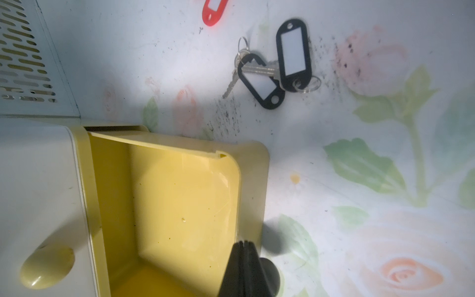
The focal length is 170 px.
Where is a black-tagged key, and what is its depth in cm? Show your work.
Location: (291, 38)
Edges: (278, 57), (309, 53)
Size in pixels = √((309 − 278)² + (57 − 53)²) = 31 px
Real size ≈ 2.3 cm
Depth = focal length × real size / size in pixels = 170 × 2.3 / 31 = 12.6 cm
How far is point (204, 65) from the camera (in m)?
0.165
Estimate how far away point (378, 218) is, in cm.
11.7
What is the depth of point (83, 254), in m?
0.161
